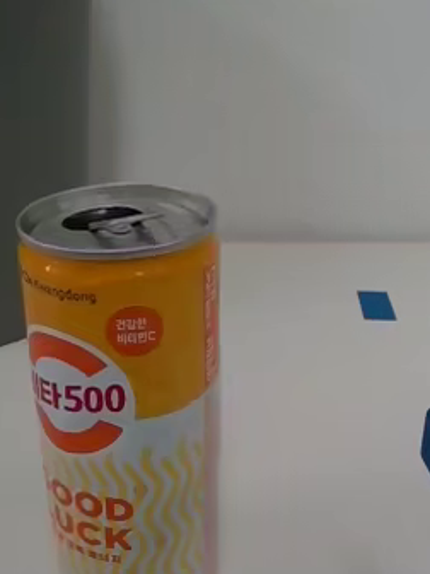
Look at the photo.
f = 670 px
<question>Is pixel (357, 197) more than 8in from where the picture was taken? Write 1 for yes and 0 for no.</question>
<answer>1</answer>
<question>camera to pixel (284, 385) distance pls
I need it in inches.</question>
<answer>13.3in.</answer>
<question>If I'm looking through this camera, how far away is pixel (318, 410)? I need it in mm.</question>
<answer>318mm.</answer>
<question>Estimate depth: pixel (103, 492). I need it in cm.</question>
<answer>17.6cm.</answer>
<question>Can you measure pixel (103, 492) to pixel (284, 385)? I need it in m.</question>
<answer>0.173m.</answer>
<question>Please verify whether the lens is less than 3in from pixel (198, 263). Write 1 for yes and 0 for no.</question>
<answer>0</answer>
